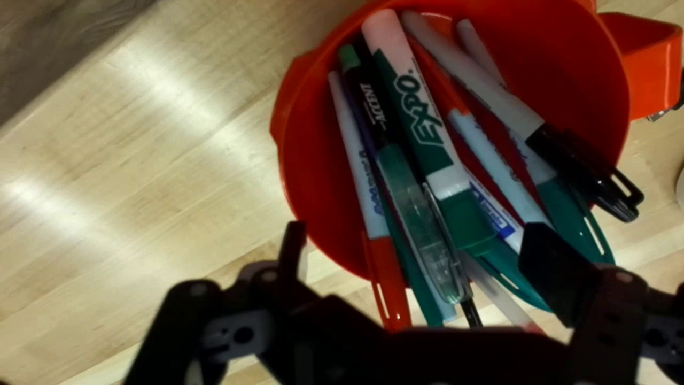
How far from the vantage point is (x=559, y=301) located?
0.437 feet

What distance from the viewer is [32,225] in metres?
0.256

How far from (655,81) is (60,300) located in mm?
379

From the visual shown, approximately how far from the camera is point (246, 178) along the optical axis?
24.5 centimetres

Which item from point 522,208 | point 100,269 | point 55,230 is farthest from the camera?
point 100,269

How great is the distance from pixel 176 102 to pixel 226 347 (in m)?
0.153

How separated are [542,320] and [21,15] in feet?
2.259

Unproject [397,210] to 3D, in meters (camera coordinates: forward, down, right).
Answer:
(0.177, 0.008, 0.025)

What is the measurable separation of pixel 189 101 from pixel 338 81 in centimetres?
8.8

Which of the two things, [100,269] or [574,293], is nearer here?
[574,293]

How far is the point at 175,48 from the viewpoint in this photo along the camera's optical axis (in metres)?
0.201

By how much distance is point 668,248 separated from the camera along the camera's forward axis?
302mm

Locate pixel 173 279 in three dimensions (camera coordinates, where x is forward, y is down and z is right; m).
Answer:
(0.288, 0.064, -0.124)

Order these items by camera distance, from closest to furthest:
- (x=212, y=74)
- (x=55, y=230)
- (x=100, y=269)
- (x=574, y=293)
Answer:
(x=574, y=293) → (x=212, y=74) → (x=55, y=230) → (x=100, y=269)

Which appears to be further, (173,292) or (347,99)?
(347,99)

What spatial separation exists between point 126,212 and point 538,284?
0.785 feet

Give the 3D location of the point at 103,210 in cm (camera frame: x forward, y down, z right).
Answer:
(25.2, 1.1, -15.4)

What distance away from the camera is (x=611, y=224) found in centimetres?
28.5

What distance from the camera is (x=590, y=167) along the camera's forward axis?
0.509 ft

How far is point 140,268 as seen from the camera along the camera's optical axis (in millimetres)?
281

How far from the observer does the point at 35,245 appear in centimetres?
26.4

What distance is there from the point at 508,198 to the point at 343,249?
7.8 cm

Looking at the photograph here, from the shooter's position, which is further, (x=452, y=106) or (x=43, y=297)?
(x=43, y=297)
